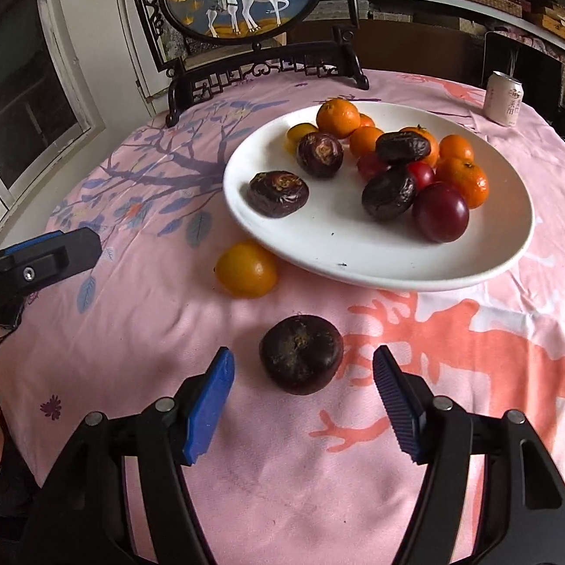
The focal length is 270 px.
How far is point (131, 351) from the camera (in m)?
0.156
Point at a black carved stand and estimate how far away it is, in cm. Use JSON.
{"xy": [334, 58], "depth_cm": 39.4}
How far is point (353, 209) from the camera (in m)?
0.194
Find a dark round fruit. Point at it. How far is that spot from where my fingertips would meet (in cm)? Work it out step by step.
Where the fingertips would meet: pixel (307, 357), depth: about 12.9 cm
Dark round fruit: pixel (303, 349), depth: about 12.6 cm
Ahead = object depth - fingertip depth = 12.6 - 12.9 = -0.3 cm
Right of the fingertips: about -0.2 cm
Down from the fingertips: about -0.5 cm
Straight-line distance = sqrt(ahead^2 + right^2 + down^2) = sqrt((-0.3)^2 + (-0.2)^2 + (-0.5)^2) = 0.6 cm
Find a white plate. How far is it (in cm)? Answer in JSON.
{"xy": [331, 239], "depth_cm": 17.9}
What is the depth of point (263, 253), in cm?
15.3
